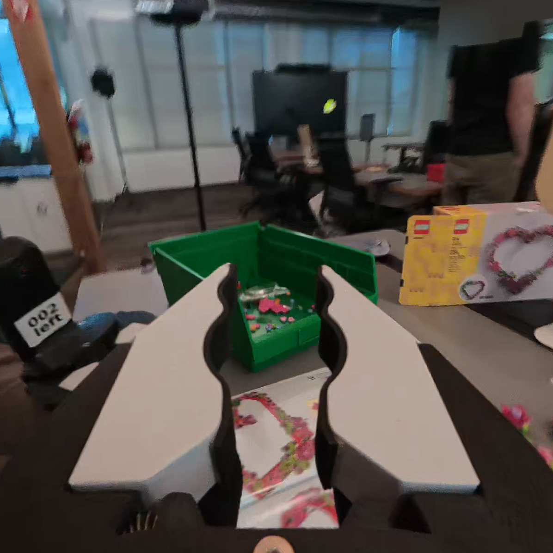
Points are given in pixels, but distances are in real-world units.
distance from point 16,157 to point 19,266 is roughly 491cm
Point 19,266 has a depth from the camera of 26cm.
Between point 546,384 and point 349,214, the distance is 240cm.
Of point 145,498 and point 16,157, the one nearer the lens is point 145,498.
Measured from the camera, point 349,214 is 271cm away.
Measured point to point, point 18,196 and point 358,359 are 418cm apart.
